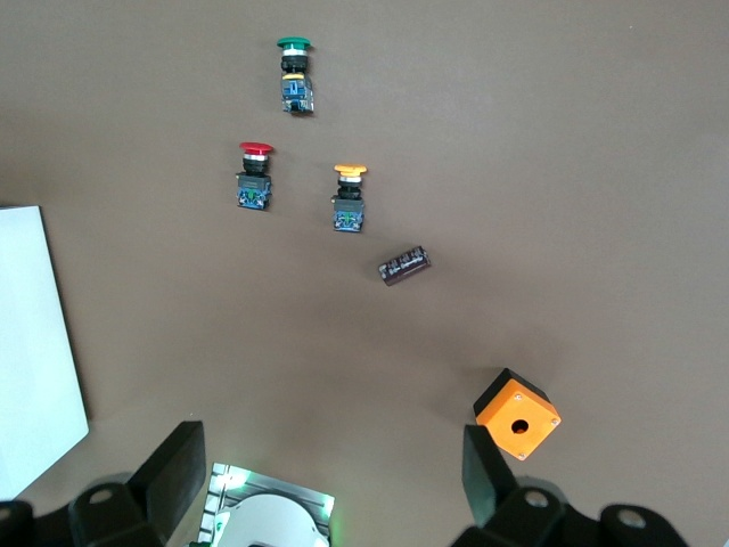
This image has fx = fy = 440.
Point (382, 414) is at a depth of 637 mm.
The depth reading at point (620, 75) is 493 mm.
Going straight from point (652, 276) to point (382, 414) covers 402 mm.
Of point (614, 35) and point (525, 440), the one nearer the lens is point (614, 35).
